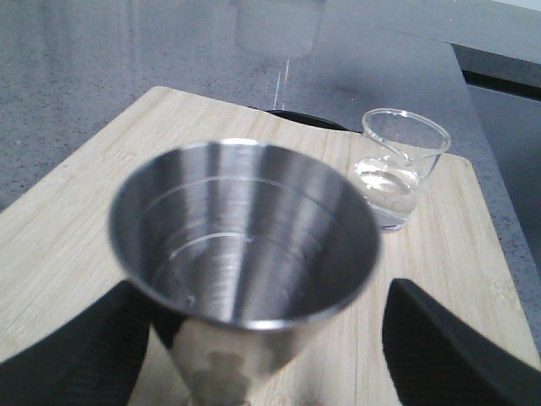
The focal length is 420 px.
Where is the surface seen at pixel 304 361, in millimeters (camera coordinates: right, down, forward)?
(15, 76, 182)

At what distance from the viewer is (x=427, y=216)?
0.278 meters

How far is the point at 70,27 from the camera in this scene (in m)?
0.497

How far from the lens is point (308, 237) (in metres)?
0.092

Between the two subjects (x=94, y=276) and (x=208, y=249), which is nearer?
(x=208, y=249)

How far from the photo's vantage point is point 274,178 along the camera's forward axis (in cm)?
9.5

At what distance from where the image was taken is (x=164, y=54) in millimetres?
479

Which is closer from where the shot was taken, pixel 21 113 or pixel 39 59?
pixel 21 113

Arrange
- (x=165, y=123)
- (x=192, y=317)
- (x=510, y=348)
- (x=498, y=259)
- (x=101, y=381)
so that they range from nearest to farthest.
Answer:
(x=192, y=317)
(x=101, y=381)
(x=510, y=348)
(x=498, y=259)
(x=165, y=123)

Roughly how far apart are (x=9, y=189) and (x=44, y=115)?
97mm

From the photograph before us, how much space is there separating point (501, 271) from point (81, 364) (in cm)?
23.8

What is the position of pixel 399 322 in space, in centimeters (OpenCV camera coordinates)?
(3.1, 3.3, 10.2)

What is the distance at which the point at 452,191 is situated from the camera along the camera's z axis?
1.012 feet

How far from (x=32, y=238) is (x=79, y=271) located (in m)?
0.033

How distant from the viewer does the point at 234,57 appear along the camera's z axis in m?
0.507

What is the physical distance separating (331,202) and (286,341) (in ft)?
0.110

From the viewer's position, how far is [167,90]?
366 mm

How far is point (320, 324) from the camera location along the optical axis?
0.061 m

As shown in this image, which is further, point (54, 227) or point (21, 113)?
point (21, 113)

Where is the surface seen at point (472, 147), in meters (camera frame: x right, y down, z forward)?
(0.198, -0.038, 0.413)

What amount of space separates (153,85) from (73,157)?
0.534ft

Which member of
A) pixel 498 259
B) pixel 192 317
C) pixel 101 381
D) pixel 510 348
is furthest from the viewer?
pixel 498 259

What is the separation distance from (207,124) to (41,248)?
0.159 metres
